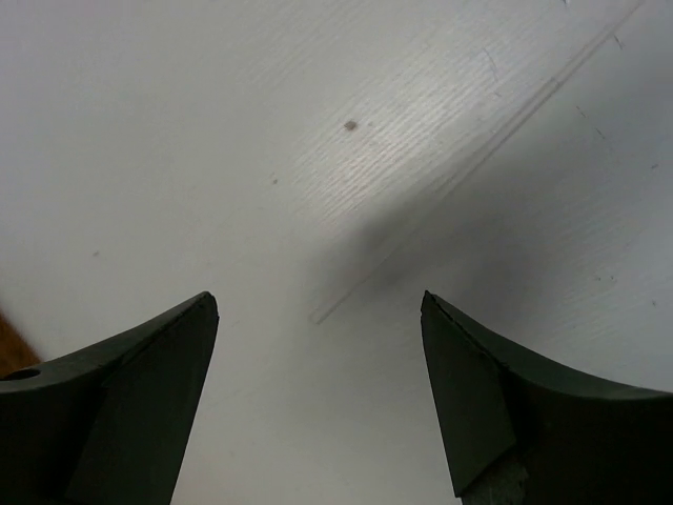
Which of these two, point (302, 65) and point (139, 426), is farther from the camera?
point (302, 65)

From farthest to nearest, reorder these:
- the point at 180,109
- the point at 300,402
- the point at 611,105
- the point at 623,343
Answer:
the point at 300,402 → the point at 180,109 → the point at 623,343 → the point at 611,105

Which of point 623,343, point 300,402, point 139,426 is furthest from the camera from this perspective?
point 300,402

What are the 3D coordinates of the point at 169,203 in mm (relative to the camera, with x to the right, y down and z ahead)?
(-109, -36, 269)

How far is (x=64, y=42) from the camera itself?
0.850 feet

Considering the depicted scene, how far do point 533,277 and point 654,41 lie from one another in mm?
118

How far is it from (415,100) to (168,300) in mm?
209

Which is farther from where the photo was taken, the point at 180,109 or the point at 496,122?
the point at 180,109

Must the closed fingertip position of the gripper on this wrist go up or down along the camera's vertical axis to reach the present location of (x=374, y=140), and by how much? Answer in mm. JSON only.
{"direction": "up", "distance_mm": 81}

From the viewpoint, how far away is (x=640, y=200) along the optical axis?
19.7cm

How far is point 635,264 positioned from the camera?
204mm

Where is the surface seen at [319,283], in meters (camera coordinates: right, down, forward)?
(-0.011, 0.015, 0.255)

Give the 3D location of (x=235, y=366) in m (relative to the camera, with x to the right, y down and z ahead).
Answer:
(-0.071, 0.075, 0.288)

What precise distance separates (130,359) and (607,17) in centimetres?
23.1

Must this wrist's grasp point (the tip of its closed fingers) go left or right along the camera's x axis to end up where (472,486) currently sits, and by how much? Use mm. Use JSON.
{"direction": "right", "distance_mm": 38}

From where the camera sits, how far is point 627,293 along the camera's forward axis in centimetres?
20.9

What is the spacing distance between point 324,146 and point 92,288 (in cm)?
21.0

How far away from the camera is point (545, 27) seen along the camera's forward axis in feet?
0.623

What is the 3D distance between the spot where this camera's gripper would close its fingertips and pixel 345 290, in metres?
0.102

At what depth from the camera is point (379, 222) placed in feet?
0.771

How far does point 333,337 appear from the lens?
26.1 cm

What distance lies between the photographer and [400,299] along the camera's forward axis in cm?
24.3

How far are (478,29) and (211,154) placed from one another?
16.2cm

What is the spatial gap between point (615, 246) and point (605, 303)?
31 mm

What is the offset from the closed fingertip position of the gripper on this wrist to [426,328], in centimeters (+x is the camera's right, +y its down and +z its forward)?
(3.7, 0.8, -0.7)

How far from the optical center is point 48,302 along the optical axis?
1.058 feet

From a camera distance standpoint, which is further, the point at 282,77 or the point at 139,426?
the point at 282,77
